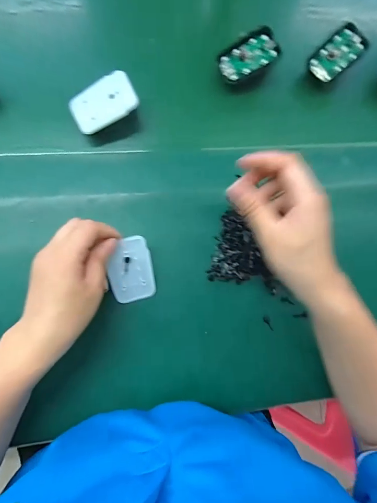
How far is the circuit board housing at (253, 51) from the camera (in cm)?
36.5
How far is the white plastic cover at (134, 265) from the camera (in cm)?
32.4
